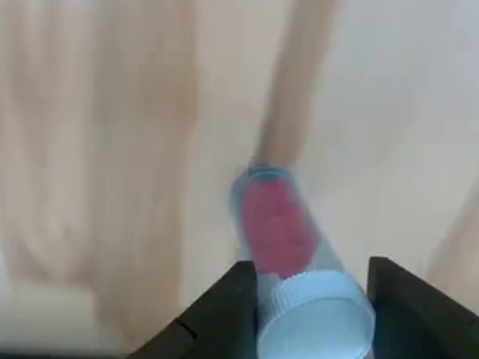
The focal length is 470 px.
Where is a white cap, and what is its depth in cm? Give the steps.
Position in the image: (289, 284)
Edge pixels: (260, 327), (373, 327)
Apparent size = 373 − 260 = 113 px
Physical size ≈ 2.3 cm
Depth = focal length × physical size / apparent size = 470 × 2.3 / 113 = 9.6 cm
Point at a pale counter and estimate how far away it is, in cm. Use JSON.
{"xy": [57, 108], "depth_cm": 12.8}
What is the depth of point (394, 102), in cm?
13.9
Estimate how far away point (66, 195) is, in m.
0.140
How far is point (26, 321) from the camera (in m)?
0.161
